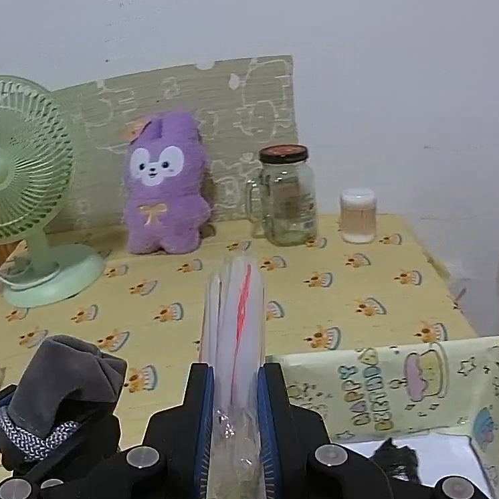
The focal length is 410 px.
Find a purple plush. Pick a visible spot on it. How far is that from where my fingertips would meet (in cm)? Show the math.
Where the fingertips would meet: pixel (236, 386), depth ≈ 12.9 cm
Purple plush: pixel (167, 209), depth ≈ 61.8 cm
Forward = object depth - fingertip depth = 61.8 - 12.9 = 48.9 cm
Right of the fingertips ≈ -10.0 cm
Down from the fingertips ≈ -13.4 cm
Distance = sqrt(forward^2 + right^2 + down^2) = sqrt(48.9^2 + (-10.0)^2 + (-13.4)^2) = 51.7 cm
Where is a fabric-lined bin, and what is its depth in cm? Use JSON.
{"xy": [475, 390], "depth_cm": 25.3}
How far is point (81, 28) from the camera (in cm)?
58.5
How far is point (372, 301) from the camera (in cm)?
47.2
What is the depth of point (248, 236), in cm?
67.4
